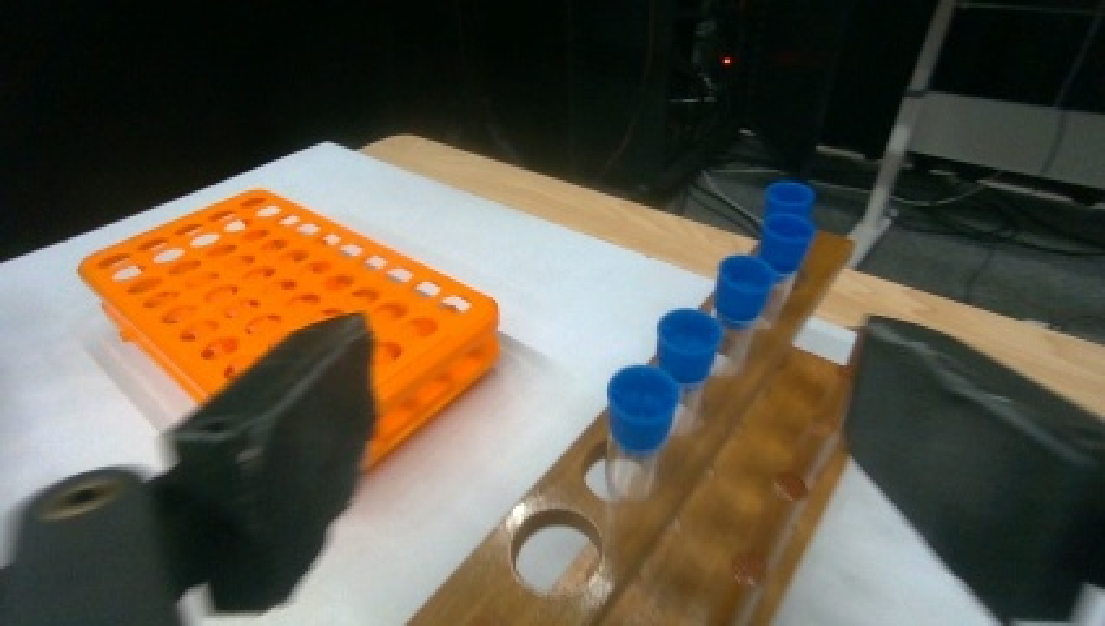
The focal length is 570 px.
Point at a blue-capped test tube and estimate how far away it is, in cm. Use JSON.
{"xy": [642, 389], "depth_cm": 13.6}
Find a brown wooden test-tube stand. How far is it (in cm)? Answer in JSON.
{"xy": [689, 562], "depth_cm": 21.2}
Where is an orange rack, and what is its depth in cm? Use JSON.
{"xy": [246, 269], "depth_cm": 32.4}
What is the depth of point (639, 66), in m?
1.46
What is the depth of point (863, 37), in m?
1.77
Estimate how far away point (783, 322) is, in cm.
20.9
